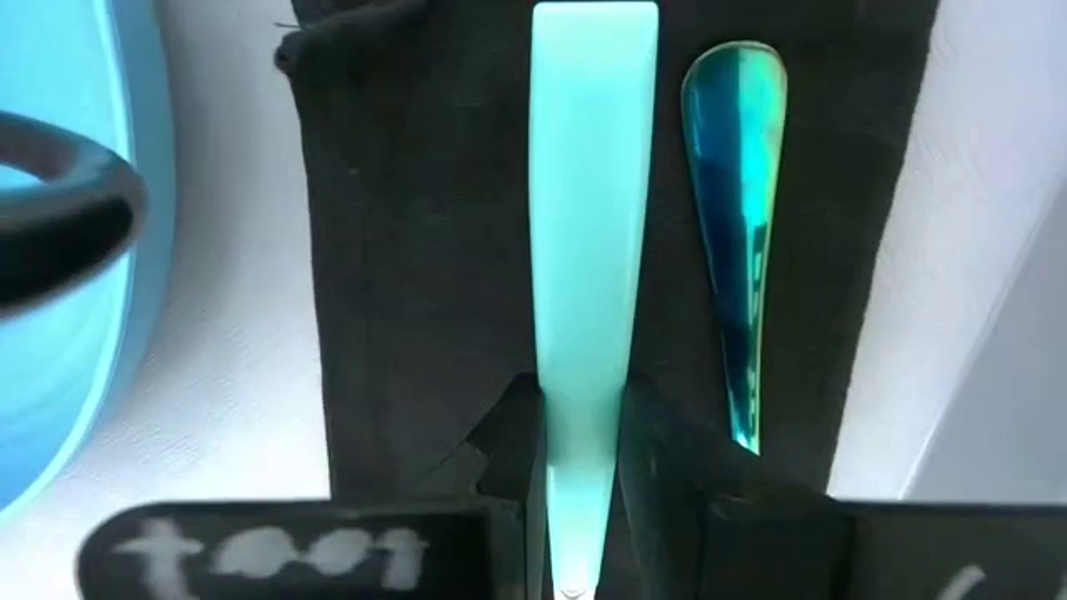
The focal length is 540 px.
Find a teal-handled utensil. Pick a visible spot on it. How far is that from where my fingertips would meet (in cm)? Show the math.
Where the fingertips would meet: pixel (588, 399), depth ≈ 11.0 cm
Teal-handled utensil: pixel (587, 199), depth ≈ 8.5 cm
Forward = object depth - fingertip depth = 8.5 - 11.0 = -2.5 cm
Right of the fingertips ≈ -0.2 cm
Down from the fingertips ≈ -3.6 cm
Total distance = sqrt(forward^2 + right^2 + down^2) = sqrt((-2.5)^2 + (-0.2)^2 + (-3.6)^2) = 4.4 cm
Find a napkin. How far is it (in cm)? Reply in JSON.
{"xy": [417, 250], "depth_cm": 13.2}
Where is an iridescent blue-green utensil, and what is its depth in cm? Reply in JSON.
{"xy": [732, 217], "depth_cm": 11.5}
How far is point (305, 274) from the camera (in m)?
0.15
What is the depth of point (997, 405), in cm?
11.3
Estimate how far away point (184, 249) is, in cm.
15.0
